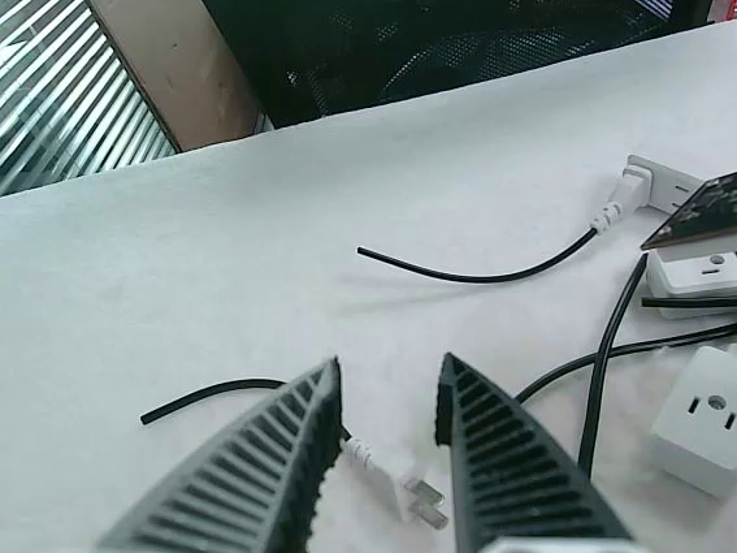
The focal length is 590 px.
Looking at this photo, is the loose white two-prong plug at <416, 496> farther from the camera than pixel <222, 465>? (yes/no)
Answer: yes
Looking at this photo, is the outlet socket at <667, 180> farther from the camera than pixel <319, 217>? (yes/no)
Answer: no
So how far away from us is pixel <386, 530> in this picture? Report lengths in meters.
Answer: 0.227 m
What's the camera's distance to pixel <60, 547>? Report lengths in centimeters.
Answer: 25.8 cm
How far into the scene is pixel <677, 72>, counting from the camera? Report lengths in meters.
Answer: 0.395 m
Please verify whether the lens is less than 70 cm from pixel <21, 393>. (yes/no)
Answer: yes
